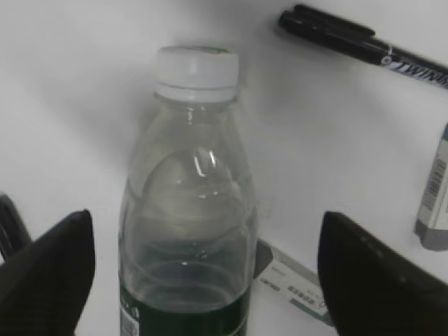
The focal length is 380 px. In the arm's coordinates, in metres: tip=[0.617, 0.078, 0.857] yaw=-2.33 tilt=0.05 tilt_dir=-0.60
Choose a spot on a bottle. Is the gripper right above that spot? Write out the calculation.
Bottle: at (162, 285)
Spot straight below the gripper: (203, 151)
Error right in the image ≈ -0.017 m
Error up in the image ≈ -0.042 m
Image right, in the arm's axes = (cos(yaw), sin(yaw)) = (cos(-2.33), sin(-2.33)) = (-0.688, -0.725)
Image up, in the arm's axes = (-sin(yaw), cos(yaw)) = (0.725, -0.688)
Move = error right × image right + error up × image up = -0.017 × (-0.688, -0.725) + (-0.042) × (0.725, -0.688) = (-0.019, 0.041) m
Target = tip + move = (0.617, 0.078) + (-0.019, 0.041) = (0.598, 0.119) m
Distance to move = √((-0.019)² + 0.041²) = 0.045 m
Lined up (within 0.02 m)? 0.045 ≥ 0.02, so no
